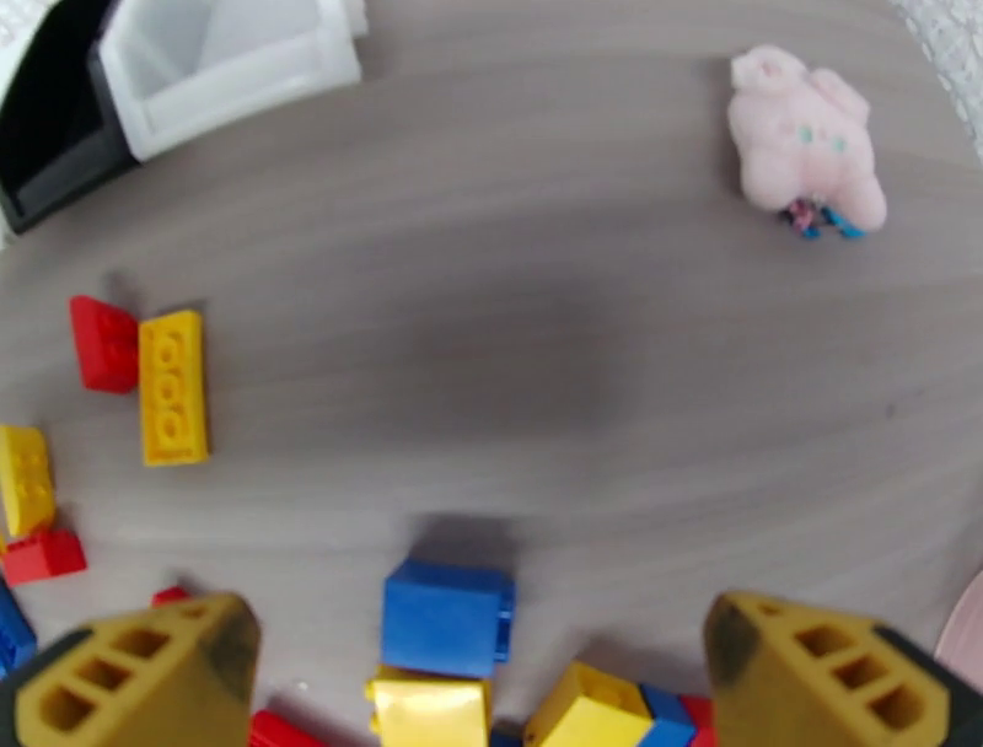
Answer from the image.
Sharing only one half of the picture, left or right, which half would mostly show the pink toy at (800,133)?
Right.
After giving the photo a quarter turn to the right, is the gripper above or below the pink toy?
Above.
